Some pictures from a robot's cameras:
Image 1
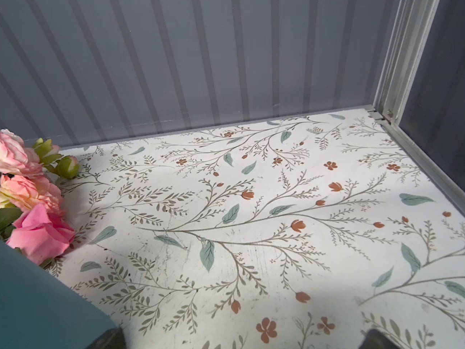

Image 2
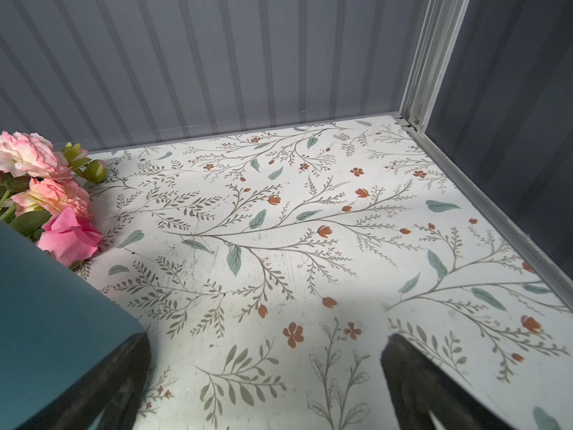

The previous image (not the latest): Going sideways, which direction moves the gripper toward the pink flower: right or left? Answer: Left
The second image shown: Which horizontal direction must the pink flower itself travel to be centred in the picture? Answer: Right
